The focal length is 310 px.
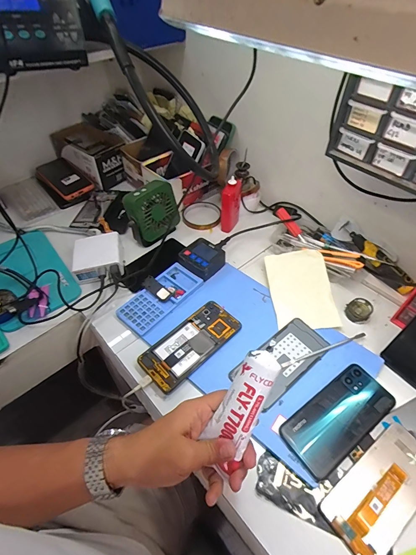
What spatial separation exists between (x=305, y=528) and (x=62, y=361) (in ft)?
1.512

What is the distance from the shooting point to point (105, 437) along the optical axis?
346 mm

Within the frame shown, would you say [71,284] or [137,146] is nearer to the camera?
[71,284]

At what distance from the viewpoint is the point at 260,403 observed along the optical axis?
1.037 feet

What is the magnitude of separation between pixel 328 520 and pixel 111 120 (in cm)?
88.4

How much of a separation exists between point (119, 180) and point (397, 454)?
75.9 cm

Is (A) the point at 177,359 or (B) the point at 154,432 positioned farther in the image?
(A) the point at 177,359

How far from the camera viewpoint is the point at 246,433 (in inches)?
12.54

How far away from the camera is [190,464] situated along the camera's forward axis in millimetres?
298

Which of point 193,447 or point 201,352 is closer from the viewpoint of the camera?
point 193,447

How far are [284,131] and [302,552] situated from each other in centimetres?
64.9

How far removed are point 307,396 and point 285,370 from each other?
4.6 cm

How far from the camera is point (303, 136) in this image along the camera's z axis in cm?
59.9

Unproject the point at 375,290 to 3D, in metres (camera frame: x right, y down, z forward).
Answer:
(0.313, 0.025, 0.576)

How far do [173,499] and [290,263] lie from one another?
45.7 cm

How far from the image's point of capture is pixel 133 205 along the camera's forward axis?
1.882ft

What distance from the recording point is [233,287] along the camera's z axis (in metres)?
0.557

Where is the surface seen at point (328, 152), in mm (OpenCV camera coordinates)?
(171, -177, 437)

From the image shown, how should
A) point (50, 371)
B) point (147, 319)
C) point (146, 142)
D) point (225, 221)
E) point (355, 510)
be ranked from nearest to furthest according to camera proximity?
1. point (355, 510)
2. point (147, 319)
3. point (50, 371)
4. point (225, 221)
5. point (146, 142)

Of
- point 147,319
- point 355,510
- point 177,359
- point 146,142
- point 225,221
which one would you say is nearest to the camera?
point 355,510

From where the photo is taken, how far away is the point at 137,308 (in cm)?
52.1

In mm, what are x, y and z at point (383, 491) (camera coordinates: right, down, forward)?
(204, 247, 358)

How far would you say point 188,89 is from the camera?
30.34 inches
